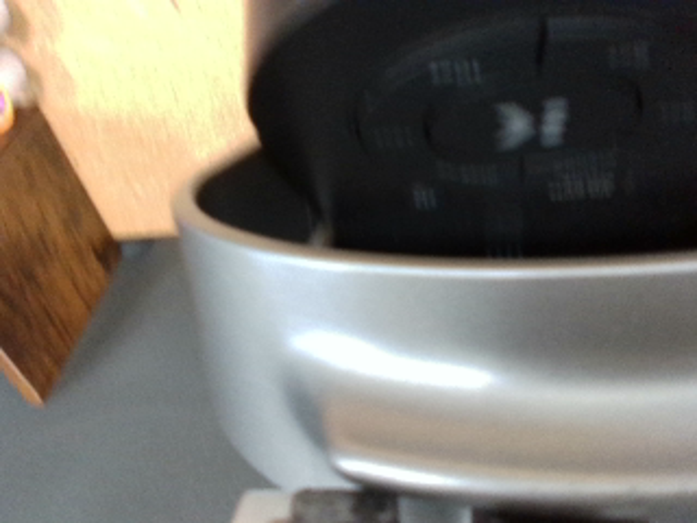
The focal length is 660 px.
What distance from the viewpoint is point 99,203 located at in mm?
605

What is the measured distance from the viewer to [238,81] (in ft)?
1.673

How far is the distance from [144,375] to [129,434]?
2.06 inches

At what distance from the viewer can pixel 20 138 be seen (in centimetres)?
51.9

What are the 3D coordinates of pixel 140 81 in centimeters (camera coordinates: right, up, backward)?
(-16.9, 13.8, -51.8)

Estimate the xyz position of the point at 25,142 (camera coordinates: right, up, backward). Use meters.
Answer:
(-0.261, 0.092, -0.523)

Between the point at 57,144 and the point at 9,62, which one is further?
the point at 57,144

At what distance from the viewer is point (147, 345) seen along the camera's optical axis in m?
0.525

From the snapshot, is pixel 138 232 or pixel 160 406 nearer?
pixel 160 406

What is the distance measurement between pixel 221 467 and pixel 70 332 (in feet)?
0.708

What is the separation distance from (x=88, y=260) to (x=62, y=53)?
17.7 centimetres

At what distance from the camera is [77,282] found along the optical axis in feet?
1.879

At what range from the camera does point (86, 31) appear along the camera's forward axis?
1.622ft

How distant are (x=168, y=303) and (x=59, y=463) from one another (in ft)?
0.481

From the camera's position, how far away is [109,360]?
0.526 m

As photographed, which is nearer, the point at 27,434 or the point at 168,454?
the point at 168,454

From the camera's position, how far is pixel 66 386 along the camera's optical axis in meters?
0.520

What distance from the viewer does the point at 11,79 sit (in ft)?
1.637

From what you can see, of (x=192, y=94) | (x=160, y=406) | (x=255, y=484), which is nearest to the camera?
(x=255, y=484)

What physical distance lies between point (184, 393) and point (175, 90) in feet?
0.760

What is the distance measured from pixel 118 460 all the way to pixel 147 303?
0.153 m

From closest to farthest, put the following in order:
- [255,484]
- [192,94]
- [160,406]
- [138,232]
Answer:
[255,484] < [160,406] < [192,94] < [138,232]

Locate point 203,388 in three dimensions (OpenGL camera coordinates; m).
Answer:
(-0.111, -0.091, -0.473)
